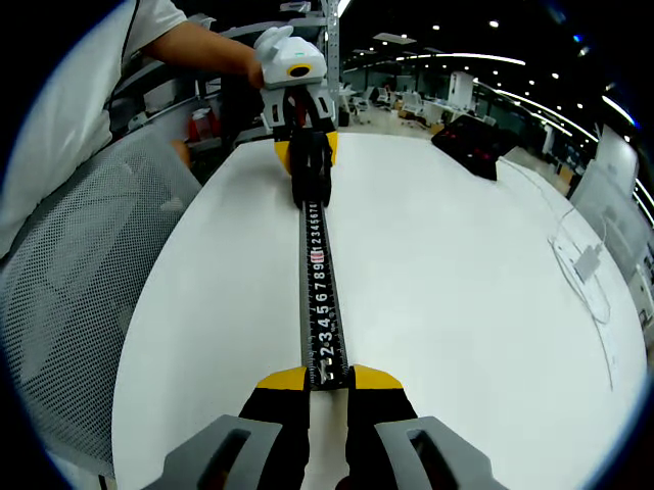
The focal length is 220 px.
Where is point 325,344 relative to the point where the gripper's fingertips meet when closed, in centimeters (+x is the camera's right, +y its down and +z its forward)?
(-0.7, -0.9, 0.1)

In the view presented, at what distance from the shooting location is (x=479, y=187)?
0.30 meters

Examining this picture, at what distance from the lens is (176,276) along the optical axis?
0.590 ft

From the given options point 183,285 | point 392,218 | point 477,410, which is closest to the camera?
point 477,410

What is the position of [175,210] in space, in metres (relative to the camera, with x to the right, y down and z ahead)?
(-0.247, -0.078, 0.276)

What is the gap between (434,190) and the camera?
281 millimetres

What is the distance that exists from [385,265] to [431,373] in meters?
0.10

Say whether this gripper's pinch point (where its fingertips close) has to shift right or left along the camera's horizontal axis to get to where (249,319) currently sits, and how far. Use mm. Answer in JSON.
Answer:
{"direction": "left", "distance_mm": 65}

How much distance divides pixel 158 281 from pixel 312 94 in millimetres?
293

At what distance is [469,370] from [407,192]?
0.23 metres

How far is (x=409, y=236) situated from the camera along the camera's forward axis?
0.21 metres

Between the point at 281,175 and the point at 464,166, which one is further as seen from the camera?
the point at 464,166

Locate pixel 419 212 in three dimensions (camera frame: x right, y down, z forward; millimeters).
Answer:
(108, -56, 242)

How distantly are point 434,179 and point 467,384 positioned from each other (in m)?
0.30

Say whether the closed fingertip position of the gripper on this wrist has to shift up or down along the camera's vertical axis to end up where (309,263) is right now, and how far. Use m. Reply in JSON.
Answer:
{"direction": "up", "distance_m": 0.058}

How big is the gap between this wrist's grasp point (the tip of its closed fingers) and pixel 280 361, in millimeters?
38

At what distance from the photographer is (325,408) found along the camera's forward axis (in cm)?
10.9

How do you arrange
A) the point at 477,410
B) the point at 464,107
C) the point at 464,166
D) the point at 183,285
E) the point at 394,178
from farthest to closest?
1. the point at 464,107
2. the point at 464,166
3. the point at 394,178
4. the point at 183,285
5. the point at 477,410

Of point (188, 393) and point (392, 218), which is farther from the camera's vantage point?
point (392, 218)

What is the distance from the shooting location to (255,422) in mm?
54

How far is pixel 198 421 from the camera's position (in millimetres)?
95

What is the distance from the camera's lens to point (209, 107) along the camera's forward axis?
33.89 inches

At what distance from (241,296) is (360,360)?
4.16 inches

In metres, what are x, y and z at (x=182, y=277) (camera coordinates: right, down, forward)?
(-0.146, 0.018, 0.179)

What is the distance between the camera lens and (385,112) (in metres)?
4.00

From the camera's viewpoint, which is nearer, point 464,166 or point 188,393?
point 188,393

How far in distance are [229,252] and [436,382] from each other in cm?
21.3
